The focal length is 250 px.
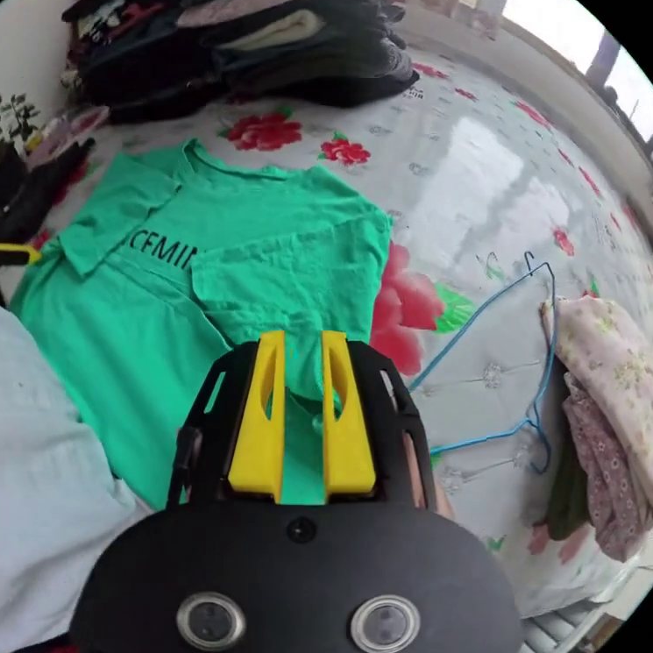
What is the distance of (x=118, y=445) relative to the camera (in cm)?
20.3

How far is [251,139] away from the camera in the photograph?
36.5cm

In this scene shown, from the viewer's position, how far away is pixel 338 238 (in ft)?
0.968

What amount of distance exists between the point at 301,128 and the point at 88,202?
0.437m

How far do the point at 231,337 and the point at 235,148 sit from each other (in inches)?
13.77

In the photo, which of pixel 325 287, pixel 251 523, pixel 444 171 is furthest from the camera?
pixel 444 171

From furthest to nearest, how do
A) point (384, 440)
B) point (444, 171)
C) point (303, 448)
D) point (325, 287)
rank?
point (444, 171)
point (325, 287)
point (303, 448)
point (384, 440)

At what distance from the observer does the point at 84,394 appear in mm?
212

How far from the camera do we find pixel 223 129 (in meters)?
0.374

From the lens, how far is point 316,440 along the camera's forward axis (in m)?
0.234

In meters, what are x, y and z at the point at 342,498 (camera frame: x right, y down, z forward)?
(0.006, 0.046, 0.057)

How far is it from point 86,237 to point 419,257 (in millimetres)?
528

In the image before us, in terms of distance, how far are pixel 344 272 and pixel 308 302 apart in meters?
0.055

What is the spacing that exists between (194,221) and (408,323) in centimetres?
31.9

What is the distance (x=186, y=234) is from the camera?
0.294 m

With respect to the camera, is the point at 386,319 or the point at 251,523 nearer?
the point at 251,523

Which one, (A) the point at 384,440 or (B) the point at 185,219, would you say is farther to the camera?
(B) the point at 185,219

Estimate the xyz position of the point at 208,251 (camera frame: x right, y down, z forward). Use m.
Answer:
(-0.150, -0.100, 0.287)

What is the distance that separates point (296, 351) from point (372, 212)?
19.8 cm

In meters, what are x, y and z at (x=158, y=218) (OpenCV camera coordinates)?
(-0.249, -0.170, 0.299)

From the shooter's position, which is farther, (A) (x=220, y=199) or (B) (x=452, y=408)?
(A) (x=220, y=199)

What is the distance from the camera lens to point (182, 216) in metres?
0.302

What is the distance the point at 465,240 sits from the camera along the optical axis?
33.5 centimetres
